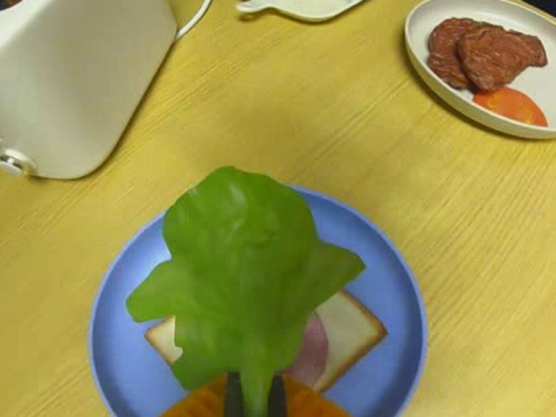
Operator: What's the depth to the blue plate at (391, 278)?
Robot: 9.9 inches.
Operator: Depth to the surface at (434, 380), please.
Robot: 9.4 inches.
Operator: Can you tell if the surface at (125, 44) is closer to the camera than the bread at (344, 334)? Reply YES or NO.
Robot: NO.
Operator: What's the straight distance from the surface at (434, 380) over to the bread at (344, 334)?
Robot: 2.9 inches.
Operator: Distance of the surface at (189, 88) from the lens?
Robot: 14.9 inches.
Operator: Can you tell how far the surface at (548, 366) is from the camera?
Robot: 9.0 inches.
